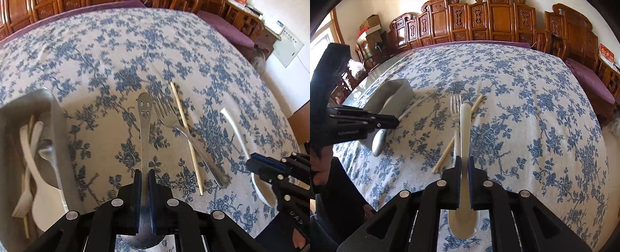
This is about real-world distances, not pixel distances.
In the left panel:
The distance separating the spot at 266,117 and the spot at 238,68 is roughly 17 centimetres.
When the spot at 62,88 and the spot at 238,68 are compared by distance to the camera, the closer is the spot at 62,88.
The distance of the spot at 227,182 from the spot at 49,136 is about 28 centimetres.
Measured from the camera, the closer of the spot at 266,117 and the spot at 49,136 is the spot at 49,136.
